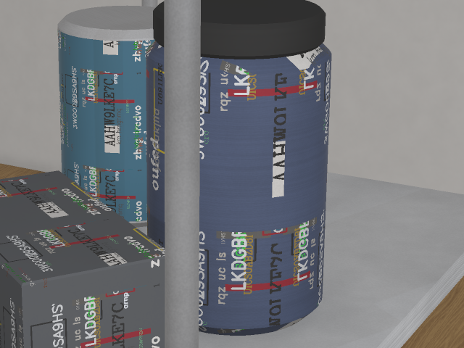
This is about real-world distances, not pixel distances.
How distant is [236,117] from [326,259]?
151 millimetres

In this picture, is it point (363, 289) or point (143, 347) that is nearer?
point (143, 347)

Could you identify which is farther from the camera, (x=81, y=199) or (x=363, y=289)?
(x=363, y=289)

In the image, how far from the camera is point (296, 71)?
1.806ft

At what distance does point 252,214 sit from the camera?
0.563m

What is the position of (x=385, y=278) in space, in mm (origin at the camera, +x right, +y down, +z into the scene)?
(77, 52, 652)

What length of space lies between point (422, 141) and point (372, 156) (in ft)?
0.496

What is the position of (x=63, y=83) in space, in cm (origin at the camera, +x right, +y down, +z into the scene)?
(-9.1, -4.9, 70.6)

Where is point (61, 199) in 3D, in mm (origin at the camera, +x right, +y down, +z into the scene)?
(-73, 11, 562)

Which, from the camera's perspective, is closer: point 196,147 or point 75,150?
point 196,147

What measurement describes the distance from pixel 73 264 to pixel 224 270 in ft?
0.317

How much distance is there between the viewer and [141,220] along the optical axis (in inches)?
27.98

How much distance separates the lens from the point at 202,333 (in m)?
0.588

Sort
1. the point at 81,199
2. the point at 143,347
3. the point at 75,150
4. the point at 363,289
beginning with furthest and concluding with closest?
the point at 75,150 > the point at 363,289 > the point at 81,199 > the point at 143,347

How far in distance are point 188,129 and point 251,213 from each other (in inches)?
7.56

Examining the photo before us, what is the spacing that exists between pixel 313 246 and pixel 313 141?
0.050m

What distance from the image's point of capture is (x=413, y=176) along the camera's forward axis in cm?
346.7

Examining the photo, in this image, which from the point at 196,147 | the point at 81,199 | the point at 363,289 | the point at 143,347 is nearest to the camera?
the point at 196,147

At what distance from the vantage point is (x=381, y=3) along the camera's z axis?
337.6 centimetres

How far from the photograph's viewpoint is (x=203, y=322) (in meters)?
0.581

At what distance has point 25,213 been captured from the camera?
0.545m

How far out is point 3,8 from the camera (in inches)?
155.66

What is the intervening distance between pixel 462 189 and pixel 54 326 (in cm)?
300.1
